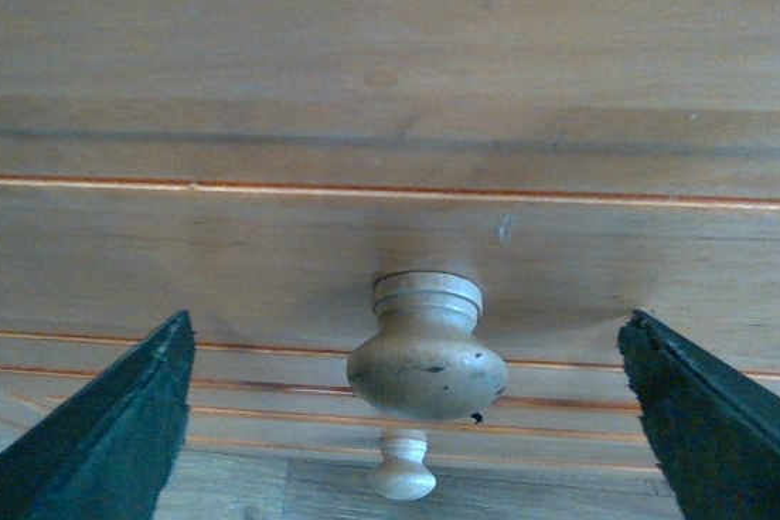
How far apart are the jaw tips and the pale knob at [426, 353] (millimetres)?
20 mm
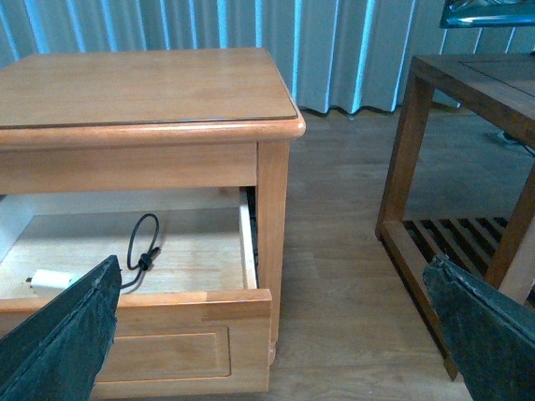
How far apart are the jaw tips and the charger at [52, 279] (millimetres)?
416 mm
